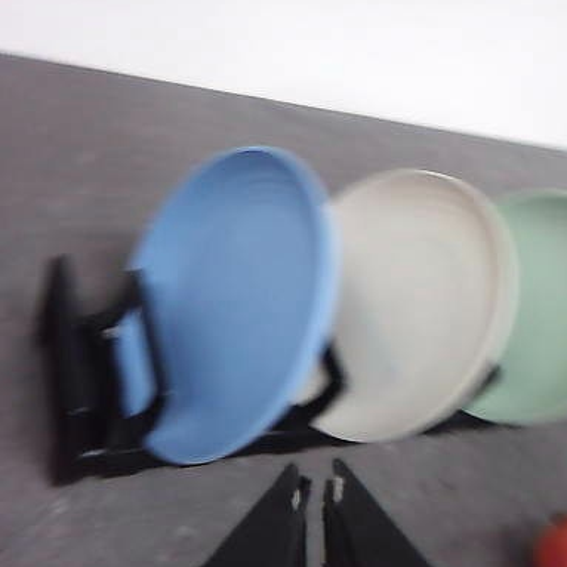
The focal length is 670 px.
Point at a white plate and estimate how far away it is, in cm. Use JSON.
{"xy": [430, 261], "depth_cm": 50.0}
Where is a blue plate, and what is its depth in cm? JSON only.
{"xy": [234, 256], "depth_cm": 46.0}
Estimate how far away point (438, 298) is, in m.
0.488
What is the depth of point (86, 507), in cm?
41.5
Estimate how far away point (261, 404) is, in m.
0.377
